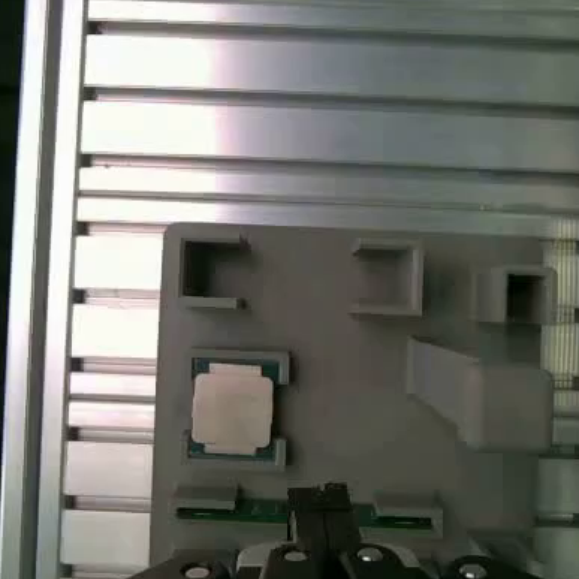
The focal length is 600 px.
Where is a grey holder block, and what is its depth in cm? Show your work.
Pixel: (498, 404)
Edges: (467, 444), (486, 364)
Span in the image = sqrt((486 - 467)^2 + (444 - 364)^2) = 82 px
True span ≈ 2.8 cm
Depth = focal length * true span / span in the image = 600 * 2.8 / 82 = 20.5 cm
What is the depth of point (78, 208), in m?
0.35
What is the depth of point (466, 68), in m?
0.35
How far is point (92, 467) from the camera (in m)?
0.34
